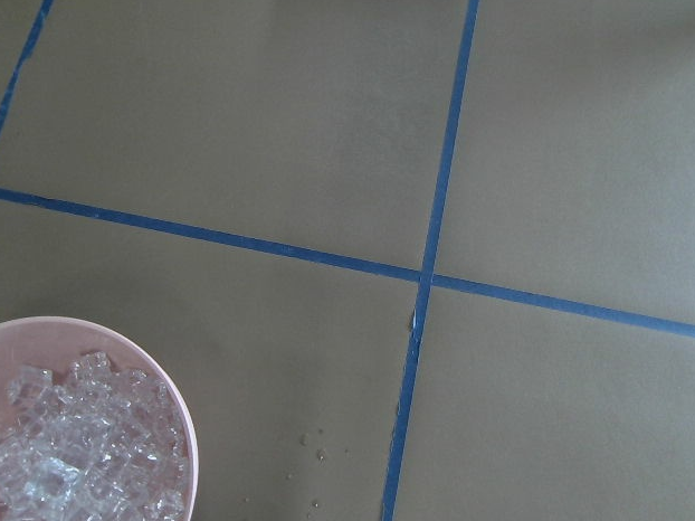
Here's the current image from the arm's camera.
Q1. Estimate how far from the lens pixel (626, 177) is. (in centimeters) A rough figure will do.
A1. 47 centimeters

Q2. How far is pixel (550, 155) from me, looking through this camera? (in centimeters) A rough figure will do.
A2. 47 centimeters

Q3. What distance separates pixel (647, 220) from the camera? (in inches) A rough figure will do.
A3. 18 inches

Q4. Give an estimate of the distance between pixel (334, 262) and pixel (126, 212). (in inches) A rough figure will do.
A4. 7 inches

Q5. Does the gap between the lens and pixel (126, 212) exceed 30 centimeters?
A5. Yes

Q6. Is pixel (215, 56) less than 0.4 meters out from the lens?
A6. No

